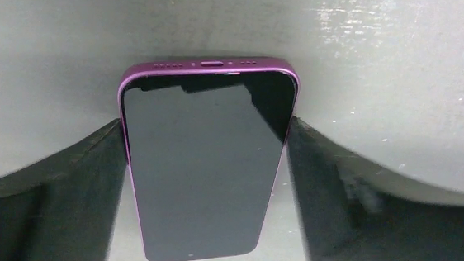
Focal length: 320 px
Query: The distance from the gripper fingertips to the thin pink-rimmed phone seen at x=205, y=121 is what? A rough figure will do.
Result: 1 cm
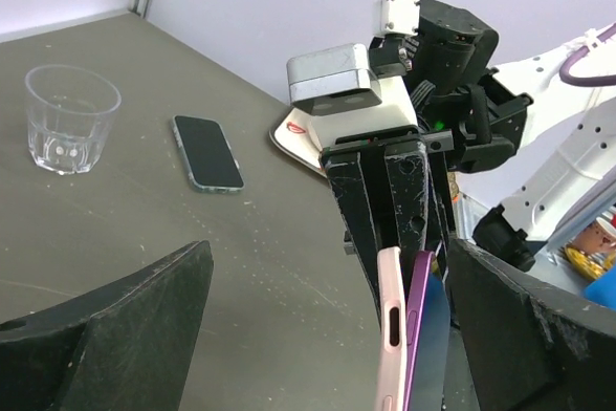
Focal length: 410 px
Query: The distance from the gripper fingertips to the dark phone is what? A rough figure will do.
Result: 44 cm
